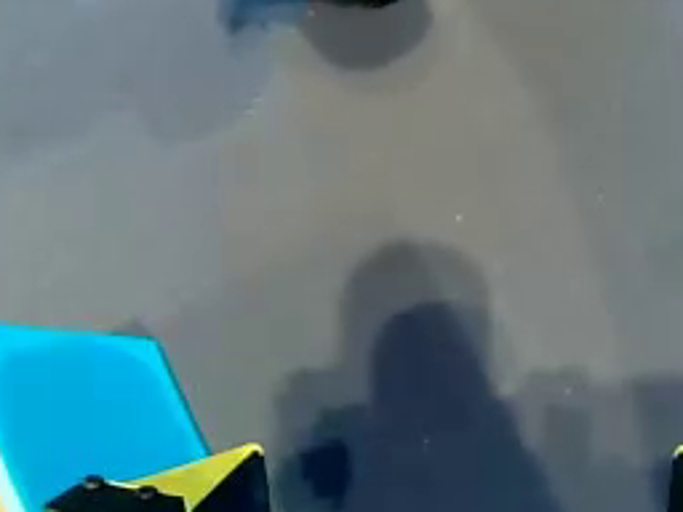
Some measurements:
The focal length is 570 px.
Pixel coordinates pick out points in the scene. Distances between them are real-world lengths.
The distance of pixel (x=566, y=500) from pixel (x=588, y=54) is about 23.7 cm.
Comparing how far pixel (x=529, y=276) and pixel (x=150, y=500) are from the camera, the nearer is pixel (x=150, y=500).
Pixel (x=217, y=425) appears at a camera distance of 27.6 cm.
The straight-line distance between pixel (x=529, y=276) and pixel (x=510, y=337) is 3.1 cm.
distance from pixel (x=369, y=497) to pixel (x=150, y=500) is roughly 19.7 cm
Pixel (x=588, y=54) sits 27.4 cm from the camera.
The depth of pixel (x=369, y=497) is 25.8 cm.
